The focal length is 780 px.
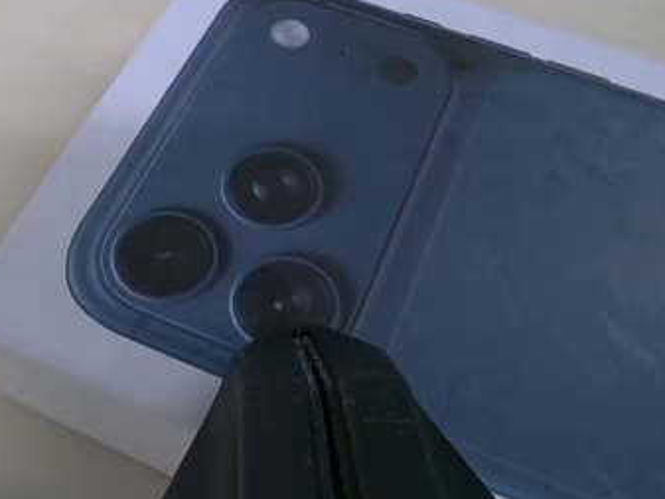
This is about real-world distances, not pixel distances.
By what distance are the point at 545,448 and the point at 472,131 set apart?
5.1 cm

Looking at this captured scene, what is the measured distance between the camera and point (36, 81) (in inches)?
5.69

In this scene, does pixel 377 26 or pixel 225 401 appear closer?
pixel 225 401

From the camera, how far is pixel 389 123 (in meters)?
0.125

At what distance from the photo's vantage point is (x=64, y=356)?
0.100m

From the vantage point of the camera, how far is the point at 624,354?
0.110 meters

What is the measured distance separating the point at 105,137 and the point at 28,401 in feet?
0.137

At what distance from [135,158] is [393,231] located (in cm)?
4.0

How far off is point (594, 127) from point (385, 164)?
0.035 meters

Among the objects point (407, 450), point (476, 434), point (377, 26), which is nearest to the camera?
point (407, 450)

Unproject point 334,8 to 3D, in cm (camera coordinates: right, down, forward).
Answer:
(0.0, -4.0, 13.3)

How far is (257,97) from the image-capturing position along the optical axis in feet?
0.404

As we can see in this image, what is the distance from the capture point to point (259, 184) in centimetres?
11.6

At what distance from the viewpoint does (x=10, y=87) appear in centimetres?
14.3

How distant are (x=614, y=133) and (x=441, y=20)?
0.111ft

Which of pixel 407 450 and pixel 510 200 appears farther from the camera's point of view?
pixel 510 200

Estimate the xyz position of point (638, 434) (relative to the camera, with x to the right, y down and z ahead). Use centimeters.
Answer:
(3.9, 2.4, 10.4)

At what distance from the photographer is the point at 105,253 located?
0.351 feet

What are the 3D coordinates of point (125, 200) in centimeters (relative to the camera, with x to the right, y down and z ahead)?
(-3.0, -0.7, 11.1)

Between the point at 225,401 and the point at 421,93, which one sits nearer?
the point at 225,401

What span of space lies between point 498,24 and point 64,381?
3.67 inches

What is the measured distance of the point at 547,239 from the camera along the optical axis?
0.387 feet

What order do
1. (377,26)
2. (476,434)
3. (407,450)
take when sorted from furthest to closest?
(377,26)
(476,434)
(407,450)
